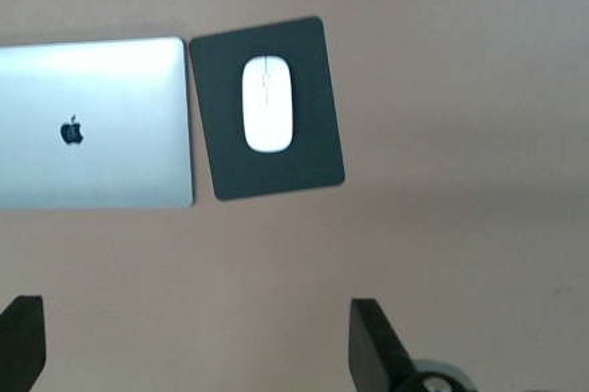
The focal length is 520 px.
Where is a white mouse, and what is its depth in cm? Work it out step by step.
Location: (268, 96)
Edges: (267, 56), (267, 151)
Apparent span = 151 - 56 = 95 px
Real span: about 11.4 cm
Distance from the camera = focal length * real span / apparent span = 520 * 11.4 / 95 = 62.4 cm
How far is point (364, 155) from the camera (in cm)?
63.4
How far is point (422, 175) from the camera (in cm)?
62.9
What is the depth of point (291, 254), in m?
0.660
